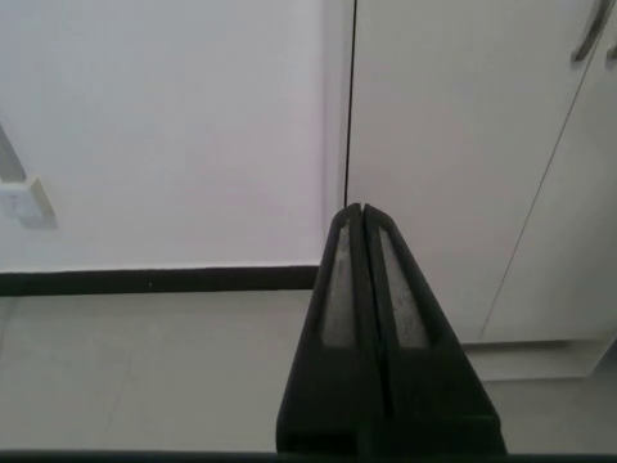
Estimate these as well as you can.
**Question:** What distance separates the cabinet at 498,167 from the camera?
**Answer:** Its depth is about 47.8cm.

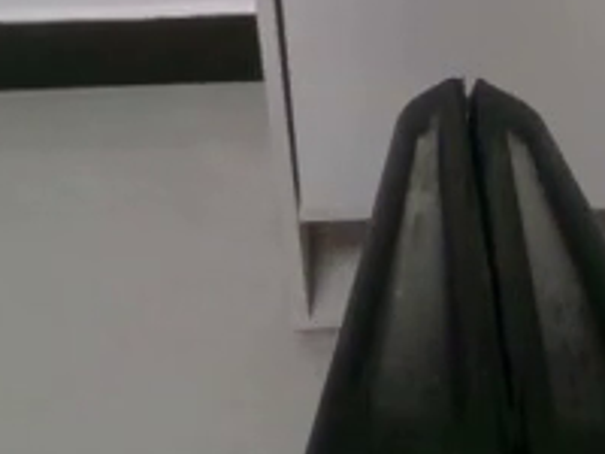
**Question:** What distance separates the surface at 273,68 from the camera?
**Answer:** Its depth is about 47.9cm.

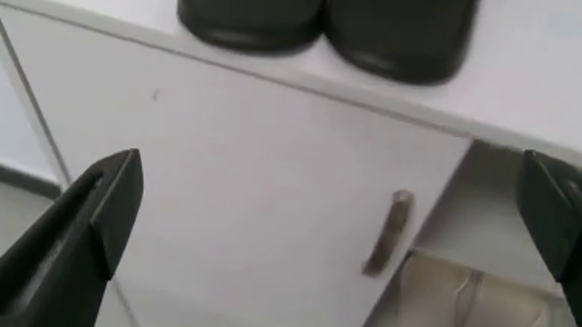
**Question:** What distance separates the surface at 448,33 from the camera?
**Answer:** Its depth is about 29.4cm.

